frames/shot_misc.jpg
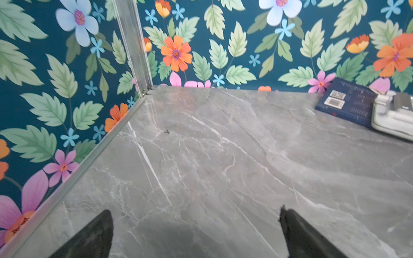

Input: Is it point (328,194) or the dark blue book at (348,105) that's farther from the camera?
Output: the dark blue book at (348,105)
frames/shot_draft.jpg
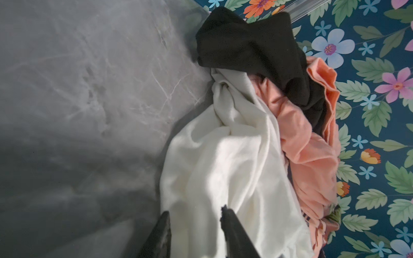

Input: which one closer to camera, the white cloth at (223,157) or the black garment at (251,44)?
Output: the white cloth
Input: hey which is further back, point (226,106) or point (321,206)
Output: point (321,206)
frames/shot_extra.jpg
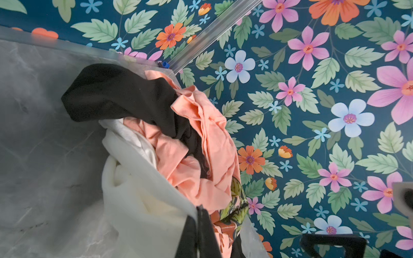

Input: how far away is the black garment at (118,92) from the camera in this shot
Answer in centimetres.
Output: approximately 18.1 cm
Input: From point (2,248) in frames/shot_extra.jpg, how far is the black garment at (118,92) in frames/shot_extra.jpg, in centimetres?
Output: approximately 14.8 cm
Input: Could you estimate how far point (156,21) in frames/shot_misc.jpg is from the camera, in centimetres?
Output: approximately 41.6 cm
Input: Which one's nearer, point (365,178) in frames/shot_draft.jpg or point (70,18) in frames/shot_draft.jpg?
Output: point (70,18) in frames/shot_draft.jpg
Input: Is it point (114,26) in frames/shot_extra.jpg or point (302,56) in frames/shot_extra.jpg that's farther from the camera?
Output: point (302,56) in frames/shot_extra.jpg
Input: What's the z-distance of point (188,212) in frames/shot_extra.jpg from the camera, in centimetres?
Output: approximately 9.2 cm
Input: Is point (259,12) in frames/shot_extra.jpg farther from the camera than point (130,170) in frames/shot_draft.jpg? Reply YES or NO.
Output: YES
